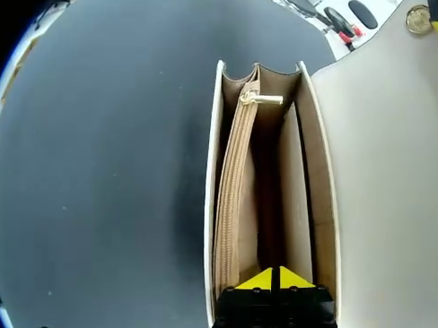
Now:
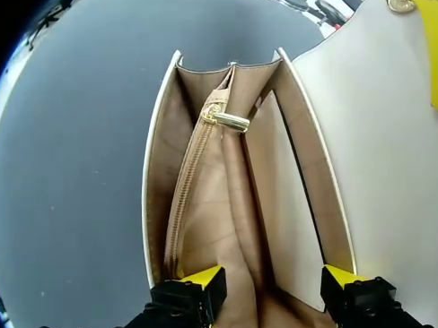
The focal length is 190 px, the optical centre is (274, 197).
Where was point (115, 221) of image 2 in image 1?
[133, 225]
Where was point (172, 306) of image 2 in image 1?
on the gripper
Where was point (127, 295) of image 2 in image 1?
[142, 295]
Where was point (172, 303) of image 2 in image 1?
on the gripper
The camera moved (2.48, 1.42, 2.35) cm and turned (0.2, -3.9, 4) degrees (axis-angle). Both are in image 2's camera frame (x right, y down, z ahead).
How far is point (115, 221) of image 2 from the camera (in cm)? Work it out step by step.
In image 1: (133, 225)
Lens distortion: too large to triangulate
Depth by eye ≈ 12.8 cm
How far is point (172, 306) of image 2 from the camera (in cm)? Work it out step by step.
In image 1: it moves with the camera, so can't triangulate
Depth by eye ≈ 5.9 cm
